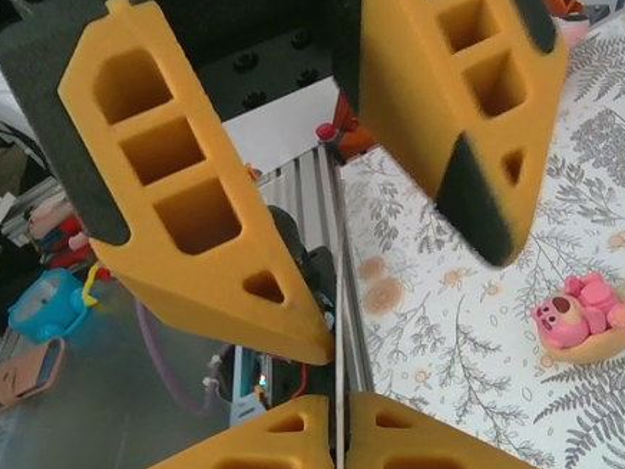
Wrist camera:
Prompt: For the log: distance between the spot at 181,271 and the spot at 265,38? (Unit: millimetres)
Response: 75 mm

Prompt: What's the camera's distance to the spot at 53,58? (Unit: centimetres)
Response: 8.8 cm

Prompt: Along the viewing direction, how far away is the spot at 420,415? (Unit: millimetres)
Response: 82 mm

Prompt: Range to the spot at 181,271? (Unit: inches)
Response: 3.4 in

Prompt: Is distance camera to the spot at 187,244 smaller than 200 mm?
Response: yes

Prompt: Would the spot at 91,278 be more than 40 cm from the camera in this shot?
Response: yes

